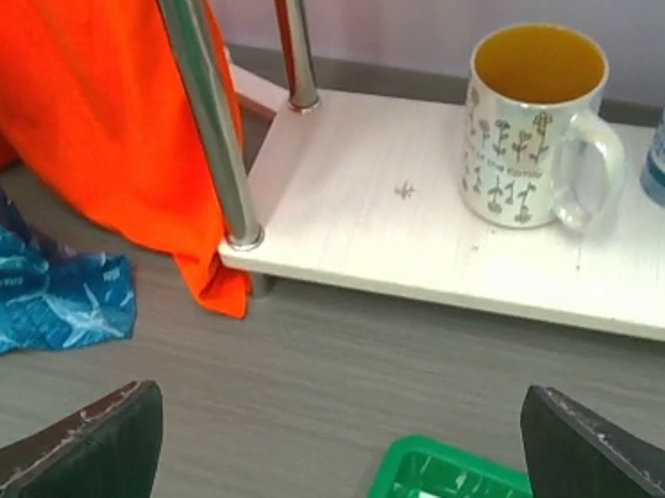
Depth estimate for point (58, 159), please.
The camera sees point (58, 159) at a depth of 62.6 centimetres.
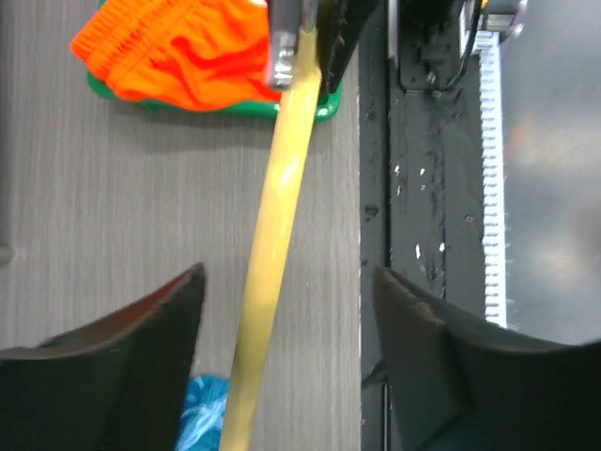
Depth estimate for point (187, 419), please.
The camera sees point (187, 419) at a depth of 38.1 centimetres.
